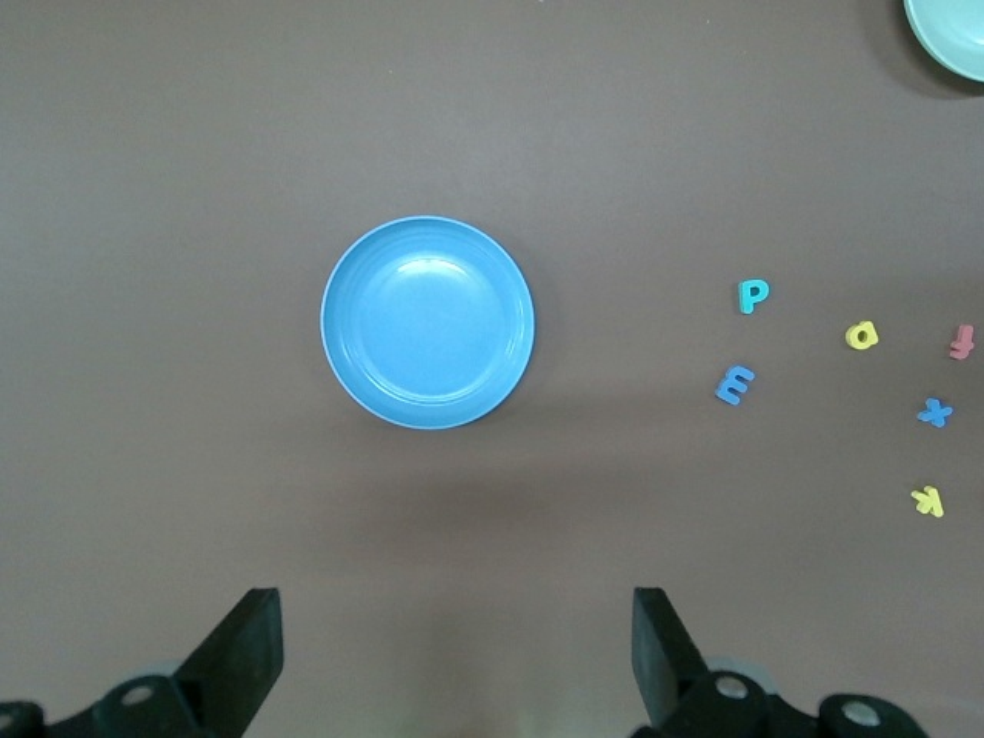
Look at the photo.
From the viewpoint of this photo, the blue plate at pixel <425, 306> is 0.57 meters away.
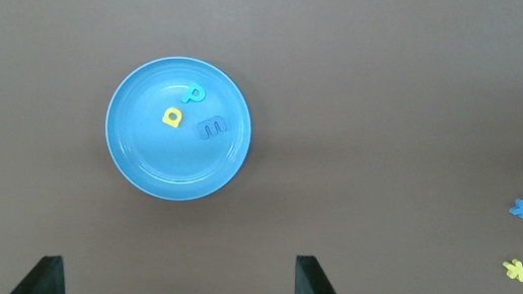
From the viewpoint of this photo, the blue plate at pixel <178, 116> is 0.55 meters away.
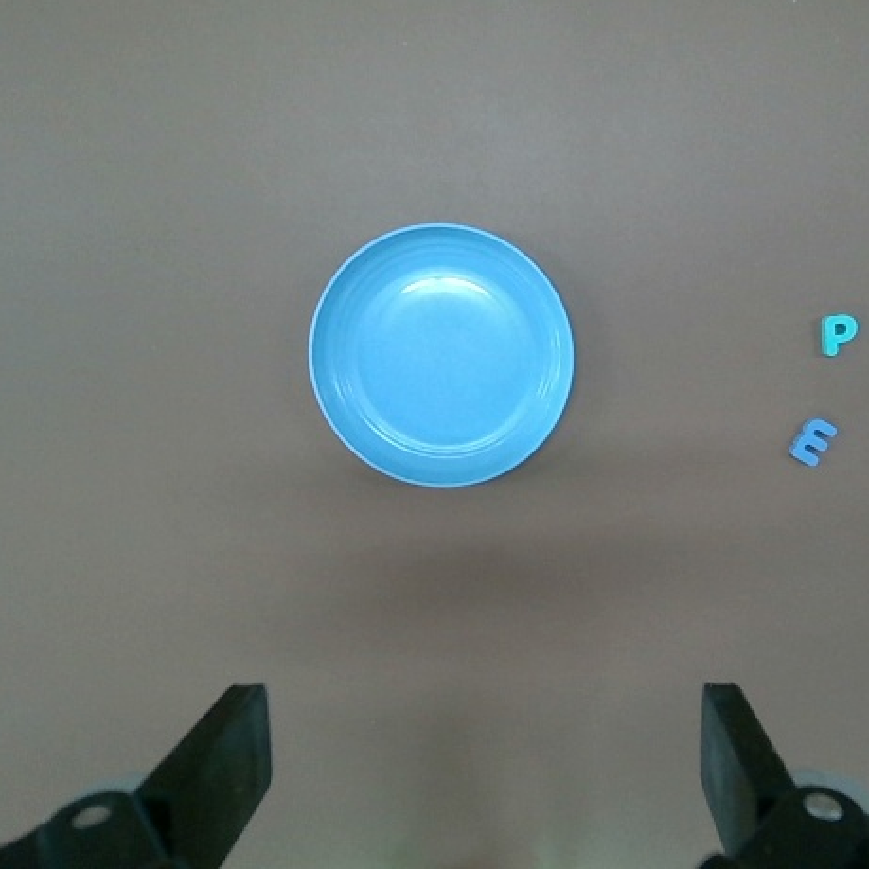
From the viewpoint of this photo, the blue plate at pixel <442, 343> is 0.57 meters away.
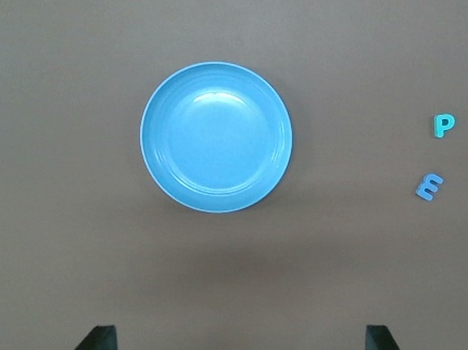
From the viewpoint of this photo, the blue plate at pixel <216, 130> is 0.57 meters away.
